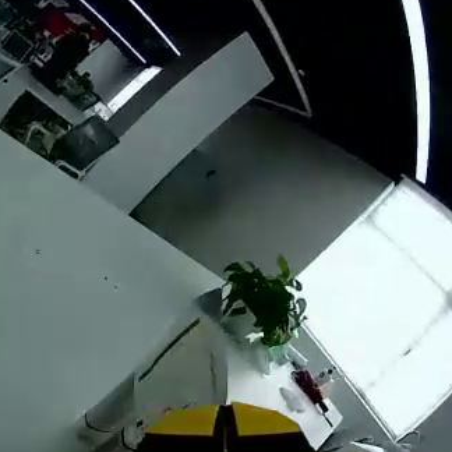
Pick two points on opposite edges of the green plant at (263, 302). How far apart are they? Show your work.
Actual span: about 31.0 cm
Endpoints: (259, 269), (270, 344)
Span in the image = sqrt((270 - 259)^2 + (344 - 269)^2) = 76 px
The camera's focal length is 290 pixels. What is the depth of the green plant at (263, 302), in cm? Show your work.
Depth = focal length * actual span / span in the image = 290 * 31.0 / 76 = 118.3 cm
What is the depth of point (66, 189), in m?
0.884
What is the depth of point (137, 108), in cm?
258.3
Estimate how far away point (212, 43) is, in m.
2.467
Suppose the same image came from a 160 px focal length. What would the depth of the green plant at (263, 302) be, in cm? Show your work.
Depth = focal length * actual span / span in the image = 160 * 31.0 / 76 = 65.3 cm
